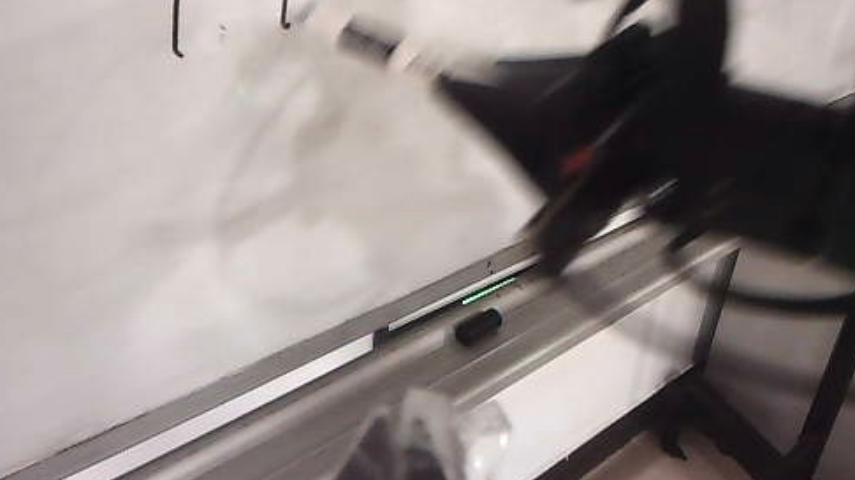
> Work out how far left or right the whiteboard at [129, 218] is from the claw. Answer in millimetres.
146 millimetres to the left or so.
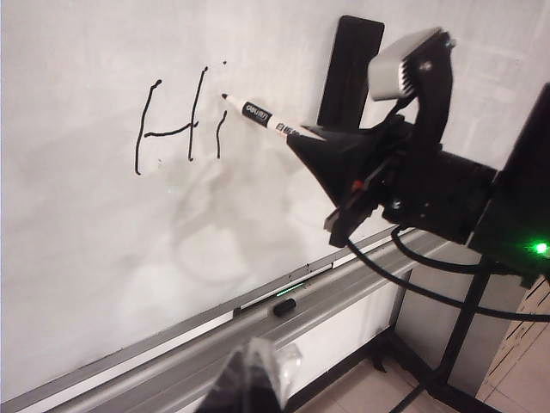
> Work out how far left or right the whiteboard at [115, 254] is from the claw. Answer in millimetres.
146 millimetres to the left or so.
